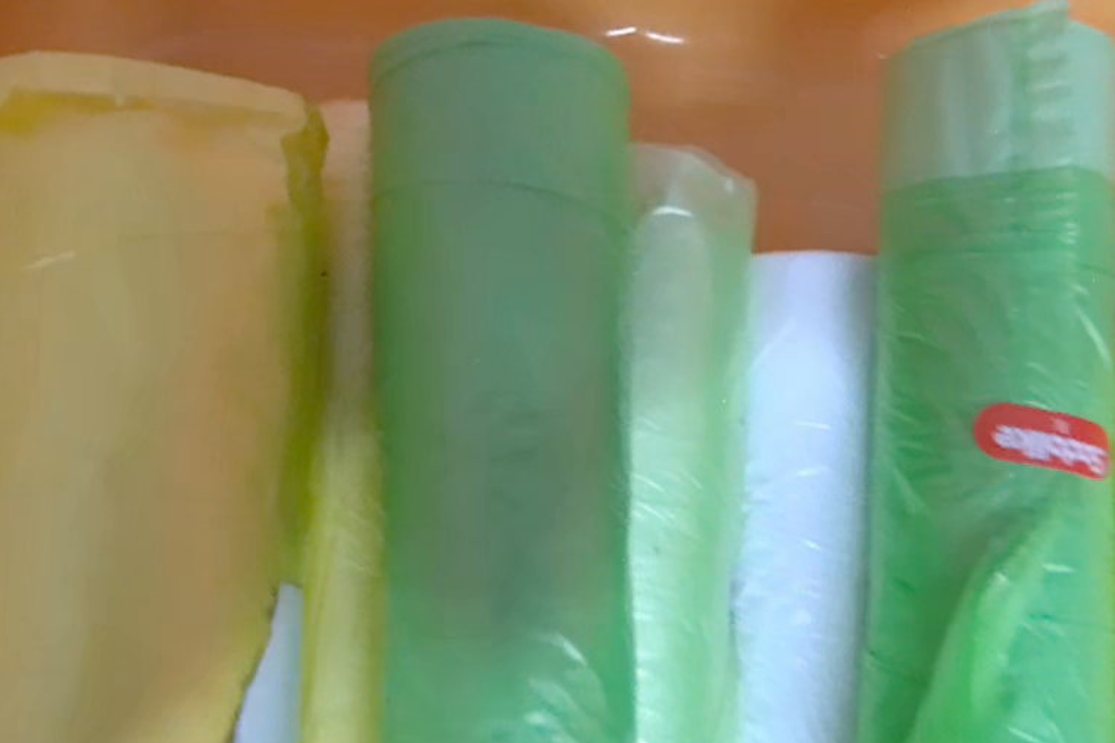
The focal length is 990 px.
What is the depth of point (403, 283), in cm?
14.8
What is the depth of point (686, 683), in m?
0.181
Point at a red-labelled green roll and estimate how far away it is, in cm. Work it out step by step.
Location: (992, 640)
Endpoints: (867, 475), (1114, 475)
Size in the image = 1114 - 867 = 247 px
Physical size ≈ 4.2 cm
Depth = focal length · physical size / size in the image = 990 · 4.2 / 247 = 16.8 cm
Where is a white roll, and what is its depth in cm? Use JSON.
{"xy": [802, 565], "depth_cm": 19.2}
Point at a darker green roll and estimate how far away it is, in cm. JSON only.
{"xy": [503, 486], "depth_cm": 14.2}
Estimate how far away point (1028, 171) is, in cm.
17.1
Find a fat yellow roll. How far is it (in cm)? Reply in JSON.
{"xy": [78, 486], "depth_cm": 11.9}
